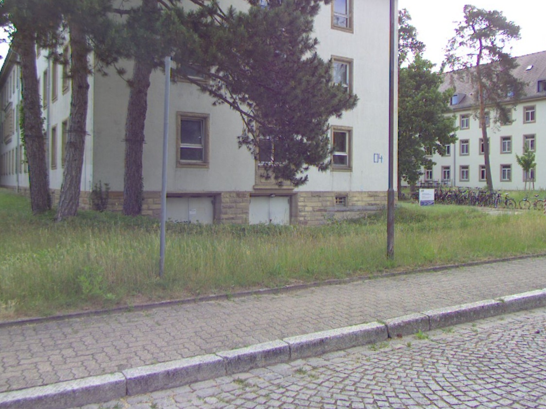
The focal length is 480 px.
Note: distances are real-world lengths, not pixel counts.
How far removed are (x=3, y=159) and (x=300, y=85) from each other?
46785 mm

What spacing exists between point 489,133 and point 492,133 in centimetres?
49

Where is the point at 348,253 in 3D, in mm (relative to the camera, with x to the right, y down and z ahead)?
(1248, 784, 8158)

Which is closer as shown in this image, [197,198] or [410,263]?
[410,263]

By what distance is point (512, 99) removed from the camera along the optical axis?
52600 mm

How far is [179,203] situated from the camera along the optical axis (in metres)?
20.3

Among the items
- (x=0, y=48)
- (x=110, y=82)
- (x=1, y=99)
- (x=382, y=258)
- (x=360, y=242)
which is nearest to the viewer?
(x=382, y=258)

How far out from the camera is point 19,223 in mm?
10695

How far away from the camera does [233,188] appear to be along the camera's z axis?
21.3 meters

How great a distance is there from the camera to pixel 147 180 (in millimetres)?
18995

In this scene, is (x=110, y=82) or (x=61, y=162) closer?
(x=61, y=162)

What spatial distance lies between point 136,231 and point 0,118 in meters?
50.0

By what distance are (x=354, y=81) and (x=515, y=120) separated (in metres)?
45.9

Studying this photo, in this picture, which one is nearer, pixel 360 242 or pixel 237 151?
pixel 360 242

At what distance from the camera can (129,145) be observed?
47.9 ft

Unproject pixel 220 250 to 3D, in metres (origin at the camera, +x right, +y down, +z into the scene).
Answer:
(-0.87, 0.73, 7.91)

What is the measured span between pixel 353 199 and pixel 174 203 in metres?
10.0

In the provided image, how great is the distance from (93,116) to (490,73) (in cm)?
5053

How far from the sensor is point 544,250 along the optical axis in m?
10.2

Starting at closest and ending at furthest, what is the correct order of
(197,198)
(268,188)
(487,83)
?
(197,198)
(268,188)
(487,83)

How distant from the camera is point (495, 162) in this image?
64.8 metres

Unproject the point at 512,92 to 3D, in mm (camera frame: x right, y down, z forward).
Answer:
(25544, -11540, 52154)

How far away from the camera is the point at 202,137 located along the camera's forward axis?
20456 mm
